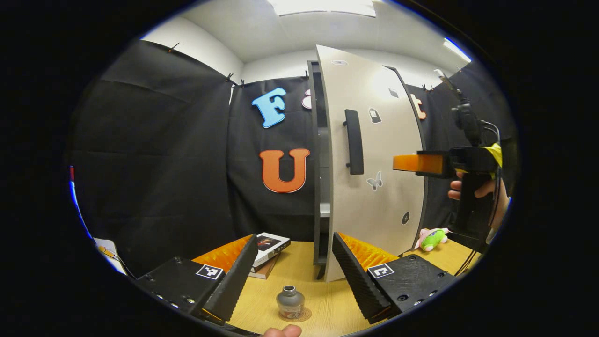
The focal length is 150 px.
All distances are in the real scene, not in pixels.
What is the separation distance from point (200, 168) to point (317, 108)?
28.82 inches

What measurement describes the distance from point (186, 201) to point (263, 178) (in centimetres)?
50.4

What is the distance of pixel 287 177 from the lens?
0.883m

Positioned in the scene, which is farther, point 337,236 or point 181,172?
point 181,172

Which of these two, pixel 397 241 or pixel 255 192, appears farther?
pixel 255 192

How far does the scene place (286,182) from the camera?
879 mm

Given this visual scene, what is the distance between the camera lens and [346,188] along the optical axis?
11.43 inches

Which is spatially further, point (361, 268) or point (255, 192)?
point (255, 192)

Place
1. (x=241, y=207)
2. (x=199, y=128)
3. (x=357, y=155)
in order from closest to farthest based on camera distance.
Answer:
(x=357, y=155)
(x=199, y=128)
(x=241, y=207)

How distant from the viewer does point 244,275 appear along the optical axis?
0.084 m

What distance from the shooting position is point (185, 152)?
25.88 inches

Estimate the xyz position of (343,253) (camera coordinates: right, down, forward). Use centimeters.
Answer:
(4.0, 8.4, 10.8)

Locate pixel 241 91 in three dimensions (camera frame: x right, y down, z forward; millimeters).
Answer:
(-454, -699, 982)

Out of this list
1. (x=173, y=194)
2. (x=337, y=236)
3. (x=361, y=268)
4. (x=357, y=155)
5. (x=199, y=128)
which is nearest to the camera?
(x=361, y=268)

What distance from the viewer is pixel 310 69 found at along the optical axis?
0.443 metres

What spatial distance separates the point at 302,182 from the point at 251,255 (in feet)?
2.456

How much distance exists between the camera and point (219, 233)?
2.557 feet

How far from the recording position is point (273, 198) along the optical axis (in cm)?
88.4

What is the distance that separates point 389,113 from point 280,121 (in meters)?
0.753

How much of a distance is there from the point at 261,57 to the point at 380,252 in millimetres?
2221

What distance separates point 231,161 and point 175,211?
0.516 meters

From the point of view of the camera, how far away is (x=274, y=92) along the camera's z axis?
0.983m

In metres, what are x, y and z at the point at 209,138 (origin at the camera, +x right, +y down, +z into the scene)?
(-0.550, -0.216, 0.799)
